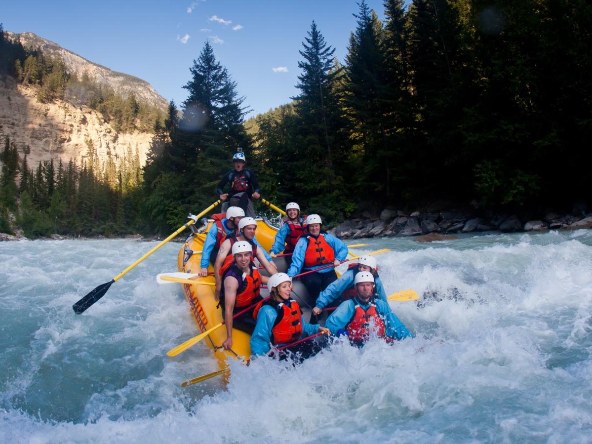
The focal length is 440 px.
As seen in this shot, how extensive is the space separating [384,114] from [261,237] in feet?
46.5

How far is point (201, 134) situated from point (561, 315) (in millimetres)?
22549

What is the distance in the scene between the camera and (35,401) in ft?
11.4

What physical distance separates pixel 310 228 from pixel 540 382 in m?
2.66

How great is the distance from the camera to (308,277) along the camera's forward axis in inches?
193

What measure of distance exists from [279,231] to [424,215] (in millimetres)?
12185

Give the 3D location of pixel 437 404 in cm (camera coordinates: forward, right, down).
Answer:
(291, 92, 119)

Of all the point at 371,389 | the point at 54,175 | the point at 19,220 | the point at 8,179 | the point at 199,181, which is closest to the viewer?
the point at 371,389

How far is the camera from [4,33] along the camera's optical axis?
218 ft

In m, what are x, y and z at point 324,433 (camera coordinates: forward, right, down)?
(2.76, 0.17, 1.33)

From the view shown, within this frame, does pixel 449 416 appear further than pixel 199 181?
No

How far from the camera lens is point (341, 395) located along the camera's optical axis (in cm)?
318

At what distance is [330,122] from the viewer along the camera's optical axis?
21.5 metres

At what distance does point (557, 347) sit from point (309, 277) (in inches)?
92.8

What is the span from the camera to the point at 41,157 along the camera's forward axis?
54.6 meters

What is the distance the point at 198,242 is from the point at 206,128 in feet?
61.1

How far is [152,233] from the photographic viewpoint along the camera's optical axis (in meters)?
29.2

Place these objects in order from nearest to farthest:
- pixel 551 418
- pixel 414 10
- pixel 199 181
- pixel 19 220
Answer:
pixel 551 418
pixel 414 10
pixel 199 181
pixel 19 220

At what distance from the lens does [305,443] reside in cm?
265

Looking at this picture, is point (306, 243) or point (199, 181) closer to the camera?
point (306, 243)

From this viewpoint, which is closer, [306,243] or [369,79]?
[306,243]

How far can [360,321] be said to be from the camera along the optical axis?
3.72 meters

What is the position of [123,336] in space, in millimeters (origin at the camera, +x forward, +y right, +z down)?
(5160, -2083, 1376)
